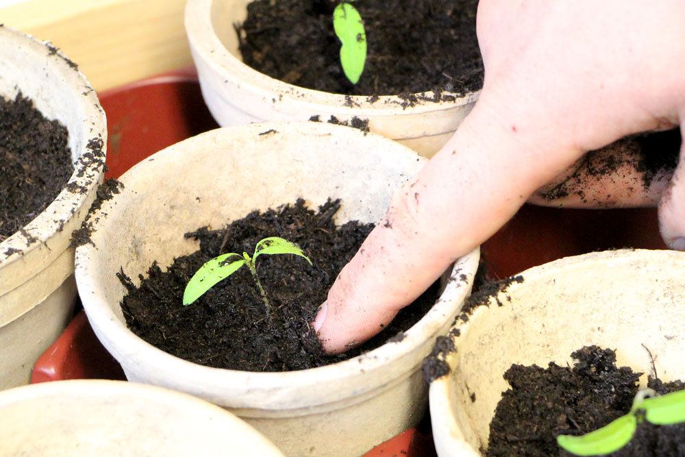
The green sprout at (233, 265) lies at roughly 27.5 cm from the camera.
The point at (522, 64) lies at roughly 25.1 cm from the camera.
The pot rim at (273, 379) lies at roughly 24.7 cm from the camera.
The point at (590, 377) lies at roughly 28.0 cm from the camera.
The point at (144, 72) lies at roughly 39.7 cm from the camera.
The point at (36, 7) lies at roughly 37.3 cm from the camera.
